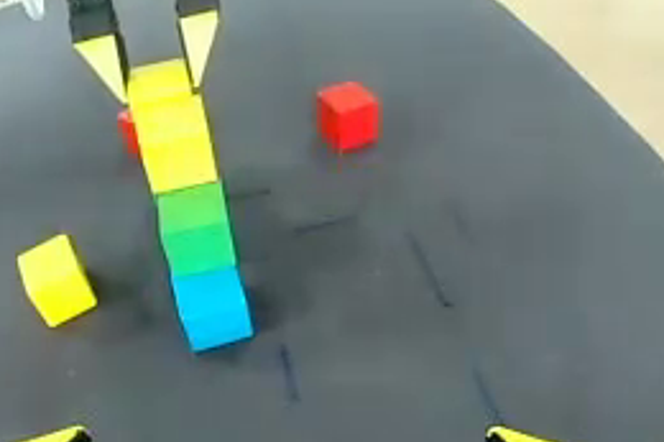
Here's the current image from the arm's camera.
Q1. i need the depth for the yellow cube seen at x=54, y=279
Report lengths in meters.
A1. 0.248m

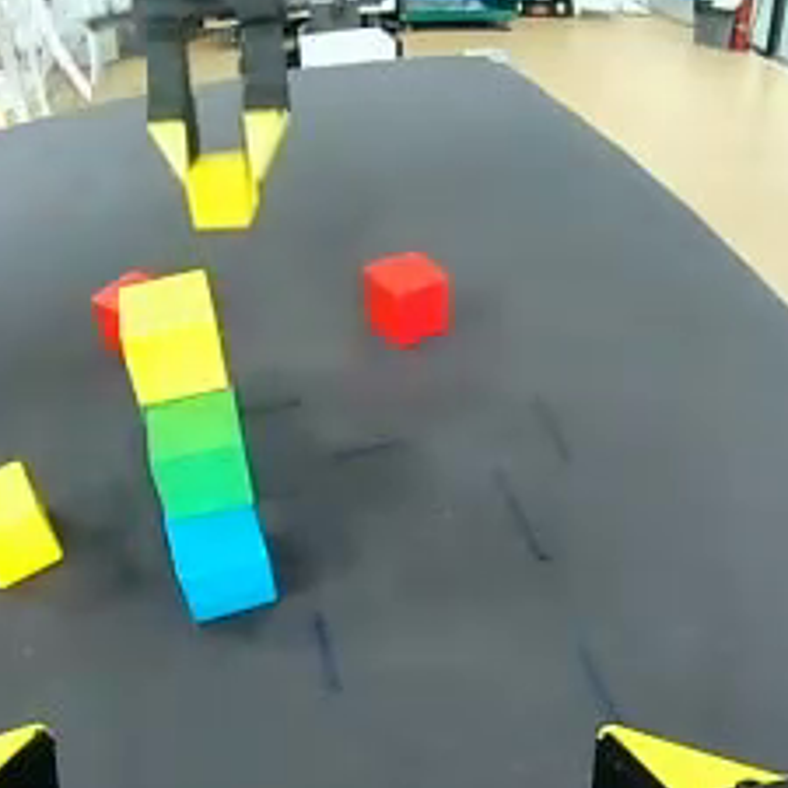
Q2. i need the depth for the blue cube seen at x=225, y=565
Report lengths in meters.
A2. 0.238m

